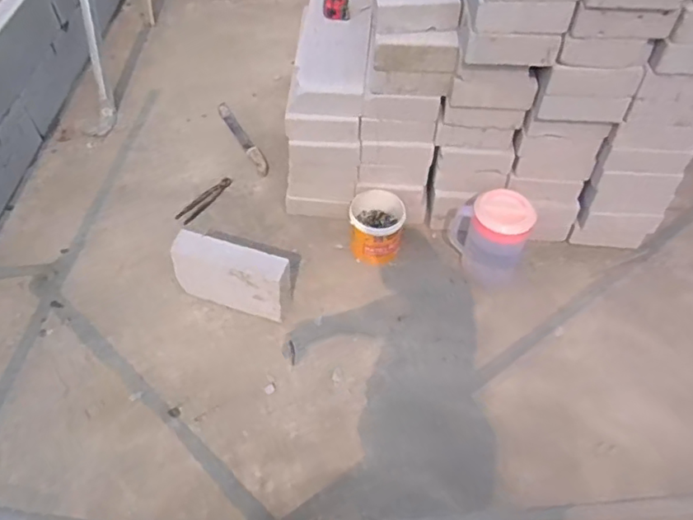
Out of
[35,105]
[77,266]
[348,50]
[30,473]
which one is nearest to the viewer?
[30,473]

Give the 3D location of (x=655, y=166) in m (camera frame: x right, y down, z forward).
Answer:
(0.804, -0.248, 1.502)

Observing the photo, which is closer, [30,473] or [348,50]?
[30,473]

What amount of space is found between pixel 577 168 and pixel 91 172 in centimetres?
157.1

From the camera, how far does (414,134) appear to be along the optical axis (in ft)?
5.086

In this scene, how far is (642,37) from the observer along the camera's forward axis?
121.5 cm

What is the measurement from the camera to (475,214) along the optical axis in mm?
1505

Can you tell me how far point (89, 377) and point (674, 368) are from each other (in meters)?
1.523

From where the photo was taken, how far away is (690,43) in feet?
3.979

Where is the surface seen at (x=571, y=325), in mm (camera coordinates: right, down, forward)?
(616, 174, 1612)

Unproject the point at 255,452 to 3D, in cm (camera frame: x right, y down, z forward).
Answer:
(-21.8, 44.9, 136.5)

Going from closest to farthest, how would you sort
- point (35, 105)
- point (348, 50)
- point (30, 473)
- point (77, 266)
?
1. point (30, 473)
2. point (348, 50)
3. point (77, 266)
4. point (35, 105)

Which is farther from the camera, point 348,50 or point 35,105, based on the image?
point 35,105

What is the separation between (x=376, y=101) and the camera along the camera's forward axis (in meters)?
1.472

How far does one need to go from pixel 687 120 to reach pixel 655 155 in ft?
0.369

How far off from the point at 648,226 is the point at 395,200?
2.423 ft

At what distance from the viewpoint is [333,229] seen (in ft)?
5.782

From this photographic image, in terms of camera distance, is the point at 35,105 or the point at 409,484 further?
the point at 35,105

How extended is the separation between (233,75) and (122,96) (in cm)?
45.3

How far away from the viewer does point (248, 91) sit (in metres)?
2.201

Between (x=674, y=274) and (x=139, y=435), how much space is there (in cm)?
154.1

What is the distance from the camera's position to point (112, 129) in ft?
6.690

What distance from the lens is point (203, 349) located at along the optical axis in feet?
4.902
